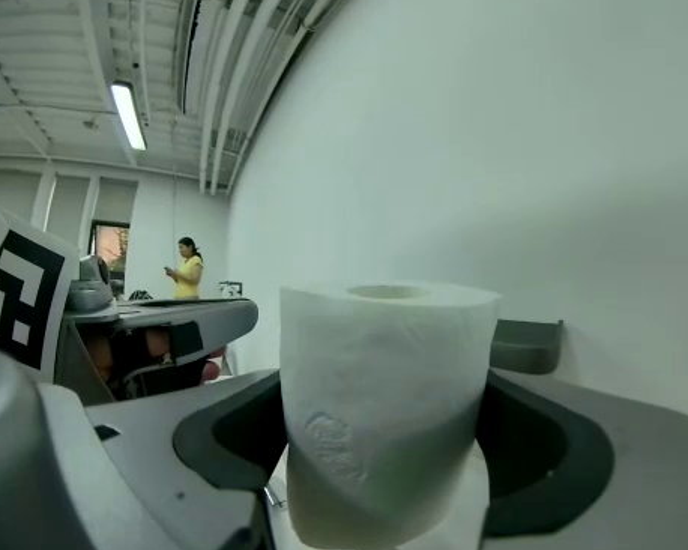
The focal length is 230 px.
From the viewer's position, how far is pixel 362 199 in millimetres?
490

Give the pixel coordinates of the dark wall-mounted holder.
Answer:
(526,344)

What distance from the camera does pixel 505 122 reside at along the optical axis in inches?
8.56

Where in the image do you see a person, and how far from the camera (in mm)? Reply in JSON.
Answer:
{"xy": [185, 268], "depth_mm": 2599}

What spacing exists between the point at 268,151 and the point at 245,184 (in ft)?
3.159

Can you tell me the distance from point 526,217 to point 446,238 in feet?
0.379

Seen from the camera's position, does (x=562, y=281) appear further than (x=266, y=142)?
No

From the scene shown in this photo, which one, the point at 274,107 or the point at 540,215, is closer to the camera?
the point at 540,215

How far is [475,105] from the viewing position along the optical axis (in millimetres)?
253

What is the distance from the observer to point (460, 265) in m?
0.281

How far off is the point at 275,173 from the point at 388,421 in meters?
1.349

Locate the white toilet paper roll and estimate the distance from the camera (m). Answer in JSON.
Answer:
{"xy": [380, 412], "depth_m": 0.083}

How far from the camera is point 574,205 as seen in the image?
158mm

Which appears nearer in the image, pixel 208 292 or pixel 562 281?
pixel 562 281

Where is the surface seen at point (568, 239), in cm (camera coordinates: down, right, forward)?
(-3.3, 23.2, 16.6)

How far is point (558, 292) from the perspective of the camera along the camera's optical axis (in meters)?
0.176

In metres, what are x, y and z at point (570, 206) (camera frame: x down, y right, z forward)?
(-0.070, 0.236, 0.162)

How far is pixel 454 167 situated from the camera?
291 millimetres

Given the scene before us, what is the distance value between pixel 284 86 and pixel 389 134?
167.9 cm

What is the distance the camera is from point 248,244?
69.13 inches
